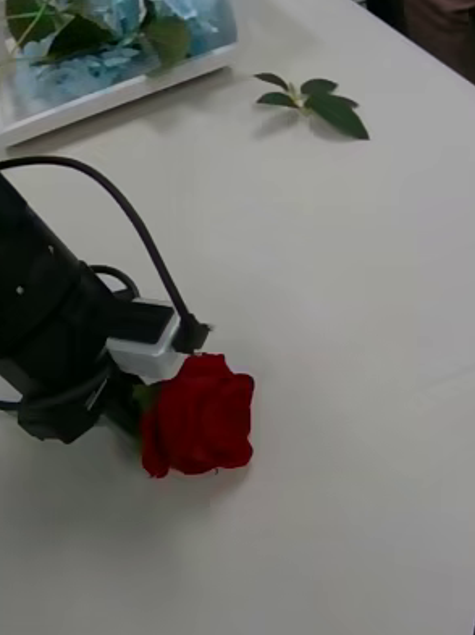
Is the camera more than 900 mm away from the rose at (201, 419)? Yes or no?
No
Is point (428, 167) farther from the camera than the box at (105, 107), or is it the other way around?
The box at (105, 107)
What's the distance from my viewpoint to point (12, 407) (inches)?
Approximately 19.0 in
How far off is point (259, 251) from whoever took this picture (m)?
Approximately 0.582 m
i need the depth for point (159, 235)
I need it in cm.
Approximately 61.8 cm
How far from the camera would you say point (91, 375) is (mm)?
Approximately 400 mm
